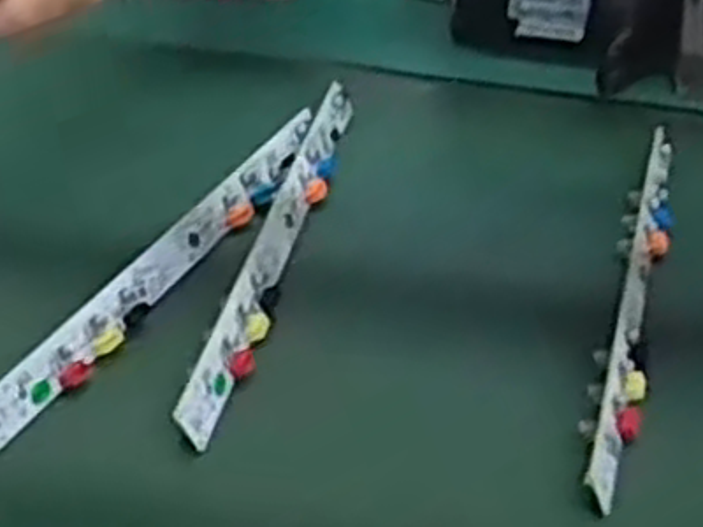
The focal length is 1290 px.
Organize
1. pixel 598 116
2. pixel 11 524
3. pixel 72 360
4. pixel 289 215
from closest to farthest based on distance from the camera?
1. pixel 11 524
2. pixel 72 360
3. pixel 289 215
4. pixel 598 116

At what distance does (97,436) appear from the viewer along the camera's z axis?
1.719 ft

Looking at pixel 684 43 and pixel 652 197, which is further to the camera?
pixel 684 43

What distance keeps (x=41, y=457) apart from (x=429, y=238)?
304 mm

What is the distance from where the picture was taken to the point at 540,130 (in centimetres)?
82.0

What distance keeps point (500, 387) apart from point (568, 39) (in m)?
0.284

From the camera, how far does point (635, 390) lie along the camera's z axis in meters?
0.574

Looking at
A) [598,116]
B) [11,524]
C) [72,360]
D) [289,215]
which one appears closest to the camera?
[11,524]

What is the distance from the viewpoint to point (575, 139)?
792 millimetres

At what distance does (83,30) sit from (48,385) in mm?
357

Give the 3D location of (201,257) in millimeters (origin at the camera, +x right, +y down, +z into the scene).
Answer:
(-73, -3, 626)

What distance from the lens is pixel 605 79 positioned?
805mm

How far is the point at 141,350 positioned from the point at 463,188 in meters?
0.283

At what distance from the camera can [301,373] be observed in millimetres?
734

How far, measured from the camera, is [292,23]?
0.896 m

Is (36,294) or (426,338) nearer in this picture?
(36,294)

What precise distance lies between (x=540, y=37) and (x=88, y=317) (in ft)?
1.287

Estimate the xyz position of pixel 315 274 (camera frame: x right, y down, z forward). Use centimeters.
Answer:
(-2.1, 0.7, 74.7)

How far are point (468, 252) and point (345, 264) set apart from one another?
0.073 metres

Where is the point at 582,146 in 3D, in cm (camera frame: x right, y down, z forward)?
(13.8, -7.0, 77.8)

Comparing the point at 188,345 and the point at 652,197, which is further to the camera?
the point at 652,197

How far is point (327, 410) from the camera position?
2.380ft

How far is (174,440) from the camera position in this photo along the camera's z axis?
52.6 centimetres
